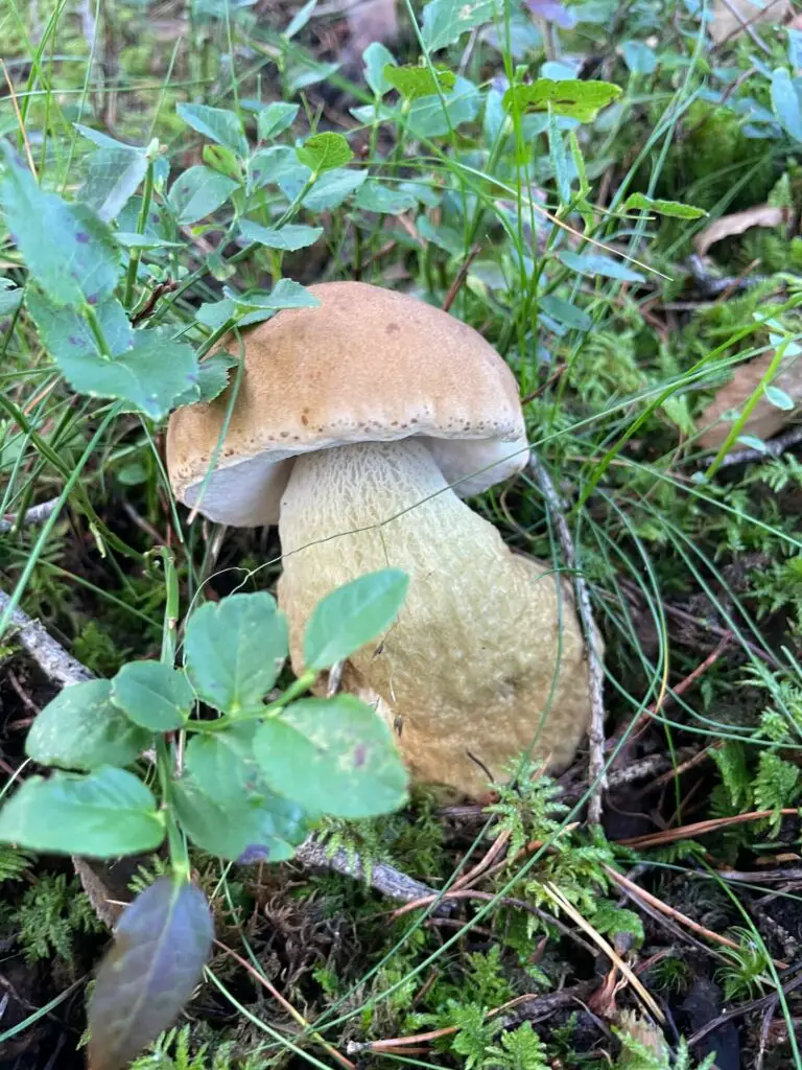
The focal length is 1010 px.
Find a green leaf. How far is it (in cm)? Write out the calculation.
Pixel: (126, 366)
Endpoints: (28, 306), (196, 388)
Span in pixels = √((196 − 28)² + (388 − 306)²) = 187 px
Physical span ≈ 3.0 cm
Depth = focal length × physical span ÷ span in pixels = 1010 × 3.0 ÷ 187 = 16.2 cm
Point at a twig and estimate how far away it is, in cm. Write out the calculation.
Pixel: (590, 642)
Endpoints: (533, 449), (599, 818)
Span in pixels = √((599 − 533)² + (818 − 449)²) = 375 px
Physical span ≈ 8.7 cm
Depth = focal length × physical span ÷ span in pixels = 1010 × 8.7 ÷ 375 = 23.4 cm
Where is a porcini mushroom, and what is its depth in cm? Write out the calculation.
Pixel: (385, 501)
Endpoints: (282, 312), (551, 766)
Span in pixels = √((551 − 282)² + (766 − 312)²) = 528 px
Physical span ≈ 11.5 cm
Depth = focal length × physical span ÷ span in pixels = 1010 × 11.5 ÷ 528 = 22.0 cm
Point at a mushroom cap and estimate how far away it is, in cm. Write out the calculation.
Pixel: (347, 401)
Endpoints: (167, 440), (506, 369)
Span in pixels = √((506 − 167)² + (440 − 369)²) = 346 px
Physical span ≈ 6.8 cm
Depth = focal length × physical span ÷ span in pixels = 1010 × 6.8 ÷ 346 = 19.8 cm
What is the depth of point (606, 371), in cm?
28.9
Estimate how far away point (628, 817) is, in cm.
23.0
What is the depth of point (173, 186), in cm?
20.2
